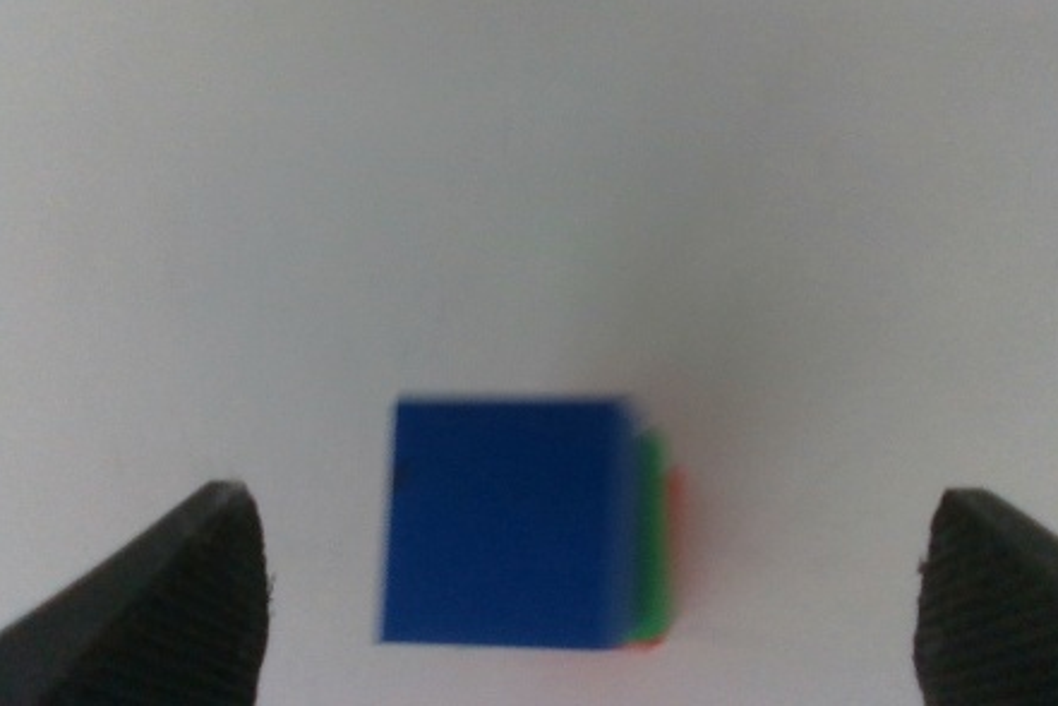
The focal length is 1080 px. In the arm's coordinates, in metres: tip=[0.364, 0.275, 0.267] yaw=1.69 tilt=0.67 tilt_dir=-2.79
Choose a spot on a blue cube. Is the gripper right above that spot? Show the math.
Blue cube: pixel (512, 541)
Going straight down, the gripper lands at: (691, 597)
Offset right in the picture ≈ -0.027 m
Offset up in the picture ≈ 0.008 m
Picture right, in the arm's axes = (cos(yaw), sin(yaw)) = (cos(1.69), sin(1.69)) = (-0.119, 0.993)
Picture up, in the arm's axes = (-sin(yaw), cos(yaw)) = (-0.993, -0.119)
Move = offset right · picture right + offset up · picture up = -0.027 · (-0.119, 0.993) + 0.008 · (-0.993, -0.119) = (-0.005, -0.028) m
Target = tip + move = (0.364, 0.275) + (-0.005, -0.028) = (0.359, 0.247) m
Distance to move = √((-0.005)² + (-0.028)²) = 0.028 m
Lined up (within 0.02 m)? 0.028 ≥ 0.02, so no
